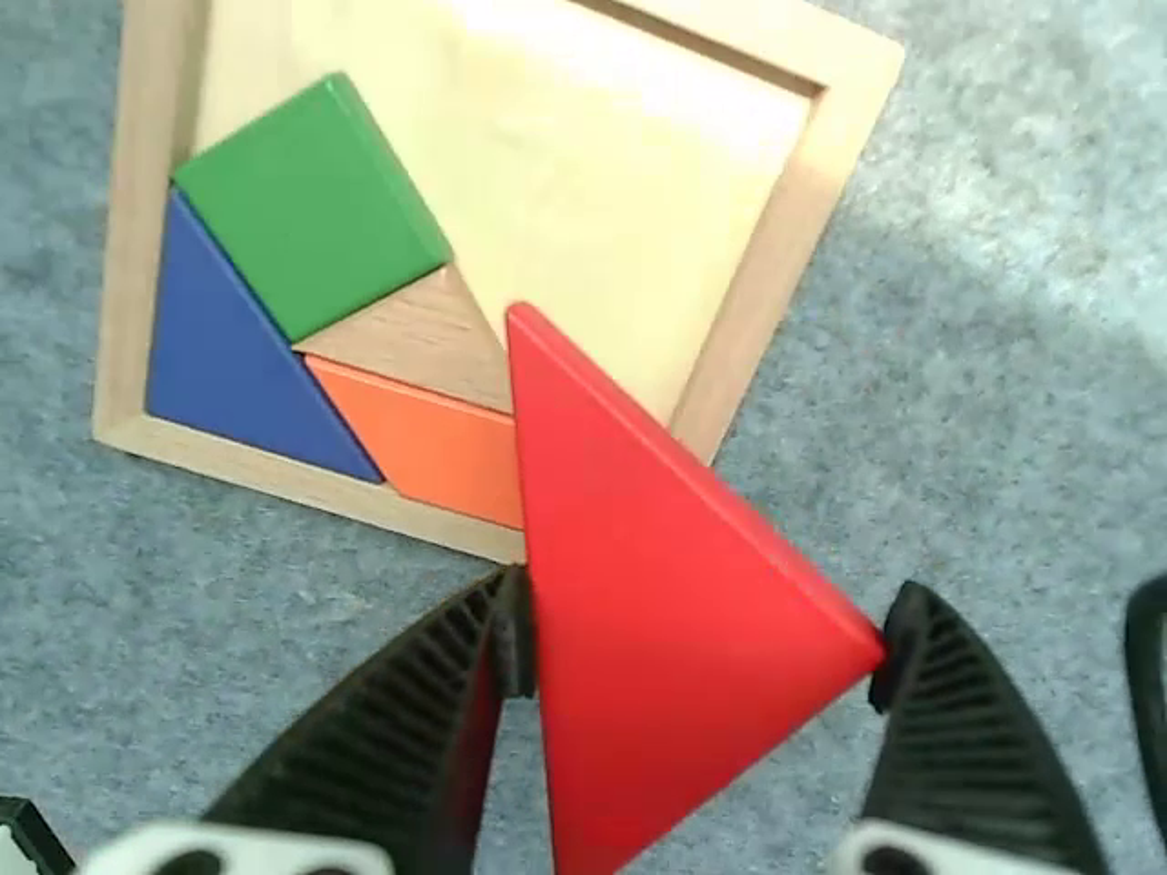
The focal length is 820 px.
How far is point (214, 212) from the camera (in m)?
0.145
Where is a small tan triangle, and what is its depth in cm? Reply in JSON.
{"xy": [427, 338], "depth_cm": 15.7}
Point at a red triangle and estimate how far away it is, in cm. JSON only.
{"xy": [695, 638], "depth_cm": 11.8}
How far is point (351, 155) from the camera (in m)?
0.140
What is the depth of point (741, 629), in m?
0.115
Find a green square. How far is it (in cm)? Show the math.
Position in the image: (305, 195)
Endpoints: (234, 261), (398, 162)
Apparent size = √((398 - 234)² + (261 - 162)²) = 192 px
Physical size ≈ 3.5 cm
Distance from the camera = focal length × physical size / apparent size = 820 × 3.5 / 192 = 14.9 cm
